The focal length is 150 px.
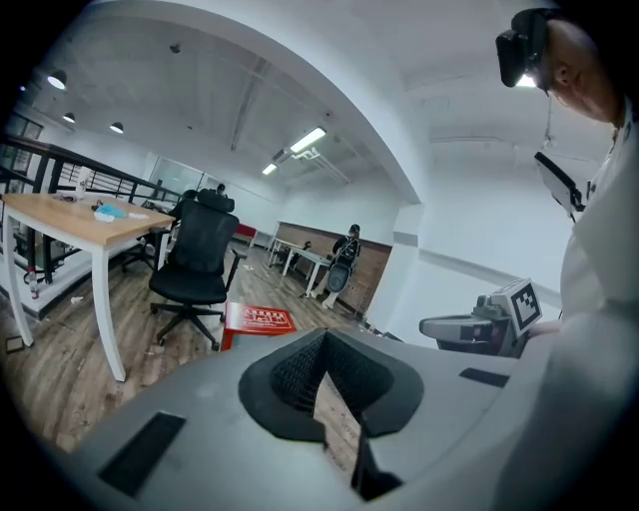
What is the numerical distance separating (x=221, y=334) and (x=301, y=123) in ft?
13.037

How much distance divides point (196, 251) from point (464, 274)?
9.874ft

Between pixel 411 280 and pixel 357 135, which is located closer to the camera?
pixel 357 135

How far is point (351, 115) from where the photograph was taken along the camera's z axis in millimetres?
1030

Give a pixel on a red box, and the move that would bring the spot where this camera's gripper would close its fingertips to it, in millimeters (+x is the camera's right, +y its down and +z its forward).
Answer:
[259,320], offset (-327, 269, 566)

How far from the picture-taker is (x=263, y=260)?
4.200 metres

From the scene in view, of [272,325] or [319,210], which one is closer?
[272,325]

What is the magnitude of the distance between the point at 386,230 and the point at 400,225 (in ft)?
1.423

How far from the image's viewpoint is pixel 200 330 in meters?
0.957

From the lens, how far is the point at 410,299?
2058 mm

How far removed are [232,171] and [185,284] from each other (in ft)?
19.756

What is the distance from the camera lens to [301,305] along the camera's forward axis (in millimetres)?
2310

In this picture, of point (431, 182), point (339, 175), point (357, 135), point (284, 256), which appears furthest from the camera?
point (284, 256)

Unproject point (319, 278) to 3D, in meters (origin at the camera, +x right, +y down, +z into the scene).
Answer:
(-0.102, 0.581, 3.676)

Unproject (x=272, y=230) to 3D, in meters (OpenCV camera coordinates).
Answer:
(-2.241, -1.092, 6.272)

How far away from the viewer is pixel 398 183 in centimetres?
178.2

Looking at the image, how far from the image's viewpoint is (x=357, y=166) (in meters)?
3.305

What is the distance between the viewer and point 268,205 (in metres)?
6.002
